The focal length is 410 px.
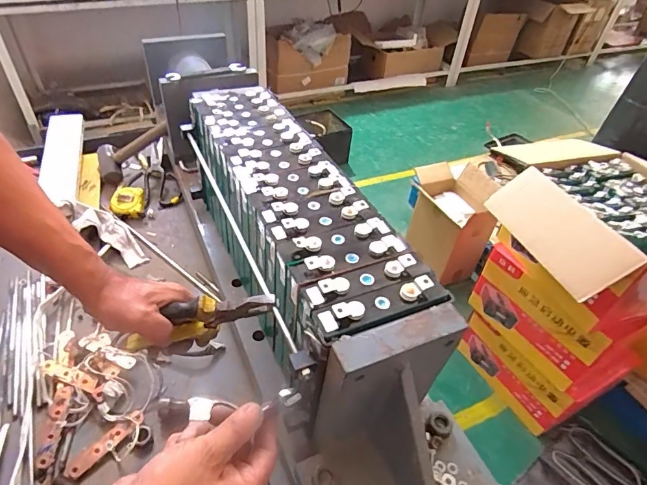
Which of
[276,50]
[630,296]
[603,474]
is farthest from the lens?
[276,50]

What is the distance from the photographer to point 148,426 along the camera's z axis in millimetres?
576

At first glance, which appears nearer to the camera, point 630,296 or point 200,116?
point 200,116

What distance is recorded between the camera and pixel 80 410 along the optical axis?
0.576 meters

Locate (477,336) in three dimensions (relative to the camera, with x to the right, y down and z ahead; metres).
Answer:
(0.512, 0.313, 1.416)

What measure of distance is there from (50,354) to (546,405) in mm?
1279

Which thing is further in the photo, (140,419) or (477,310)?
(477,310)

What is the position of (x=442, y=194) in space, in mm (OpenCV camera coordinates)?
(486, -201, 1731)

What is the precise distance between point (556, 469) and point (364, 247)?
120.3 cm

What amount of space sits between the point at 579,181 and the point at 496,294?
1.250 ft

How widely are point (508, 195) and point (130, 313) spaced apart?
3.234 ft

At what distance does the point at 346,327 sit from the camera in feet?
1.227

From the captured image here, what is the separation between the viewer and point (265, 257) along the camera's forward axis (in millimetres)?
485

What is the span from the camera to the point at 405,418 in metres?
0.385

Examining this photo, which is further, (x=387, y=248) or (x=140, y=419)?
(x=140, y=419)

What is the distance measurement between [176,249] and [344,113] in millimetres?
2099

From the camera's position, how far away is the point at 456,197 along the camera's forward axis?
1702 millimetres

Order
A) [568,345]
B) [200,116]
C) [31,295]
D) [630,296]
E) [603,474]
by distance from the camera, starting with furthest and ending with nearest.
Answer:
[603,474] > [568,345] > [630,296] > [31,295] > [200,116]

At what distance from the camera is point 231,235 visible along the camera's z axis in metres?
0.711

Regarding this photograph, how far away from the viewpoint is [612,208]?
3.350ft

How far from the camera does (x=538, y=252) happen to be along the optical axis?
0.987 m

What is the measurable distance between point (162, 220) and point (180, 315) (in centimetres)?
49.9

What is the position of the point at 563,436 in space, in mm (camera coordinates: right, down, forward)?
(744, 603, 1339)
